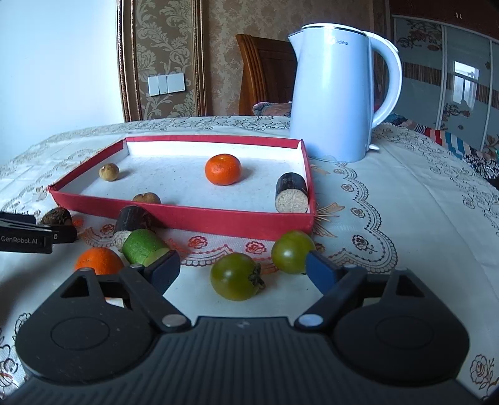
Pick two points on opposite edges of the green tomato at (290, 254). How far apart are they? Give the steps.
True span ≈ 3.3 cm
Opposite edges: (282, 271), (302, 231)
Span in the image = √((302 - 282)² + (271 - 231)²) = 45 px
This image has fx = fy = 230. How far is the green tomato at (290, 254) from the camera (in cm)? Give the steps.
Depth = focal length · true span / span in the image = 230 · 3.3 / 45 = 16.9 cm
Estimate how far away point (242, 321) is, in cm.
5.6
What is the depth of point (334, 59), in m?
0.294
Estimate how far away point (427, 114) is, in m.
2.342
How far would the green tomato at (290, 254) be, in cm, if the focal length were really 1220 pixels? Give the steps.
Depth = focal length · true span / span in the image = 1220 · 3.3 / 45 = 89.5 cm
